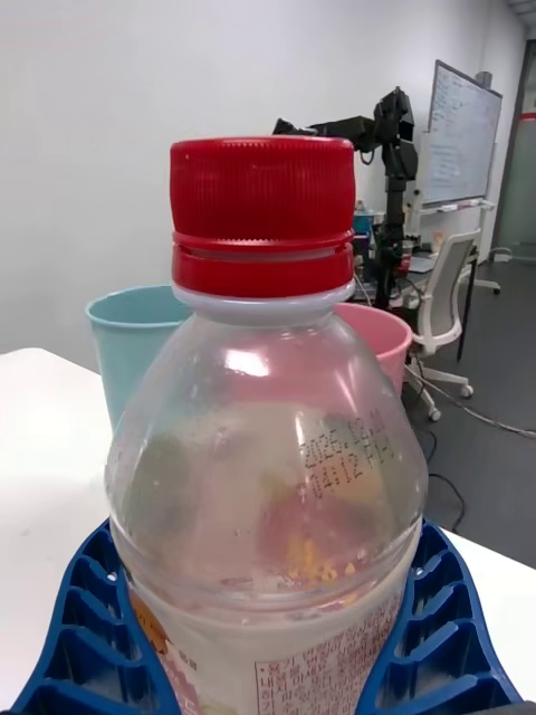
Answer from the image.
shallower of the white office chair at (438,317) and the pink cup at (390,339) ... The pink cup.
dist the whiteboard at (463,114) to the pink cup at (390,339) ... 377.6 cm.
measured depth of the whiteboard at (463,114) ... 333.7 cm.
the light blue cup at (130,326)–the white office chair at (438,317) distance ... 211.9 cm.
